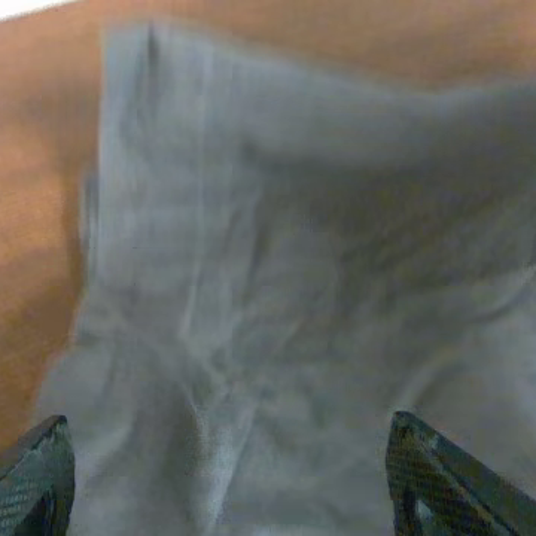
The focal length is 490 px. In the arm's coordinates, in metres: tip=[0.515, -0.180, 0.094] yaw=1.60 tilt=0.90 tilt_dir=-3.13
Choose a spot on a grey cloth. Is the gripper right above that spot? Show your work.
Grey cloth: at (378, 250)
Spot straight below the gripper: (223, 468)
Error right in the picture ≈ 0.070 m
Error up in the picture ≈ 0.094 m
Picture right, in the arm's axes = (cos(yaw), sin(yaw)) = (cos(1.60), sin(1.60)) = (-0.029, 1.000)
Picture up, in the arm's axes = (-sin(yaw), cos(yaw)) = (-1.000, -0.029)
Move = error right * picture right + error up * picture up = 0.070 * (-0.029, 1.000) + 0.094 * (-1.000, -0.029) = (-0.096, 0.067) m
New position = tip + move = (0.515, -0.180) + (-0.096, 0.067) = (0.419, -0.113) m
Distance to move = sqrt((-0.096)^2 + 0.067^2) = 0.117 m
Lined up (within 0.02 m)? 0.117 >= 0.02, so no
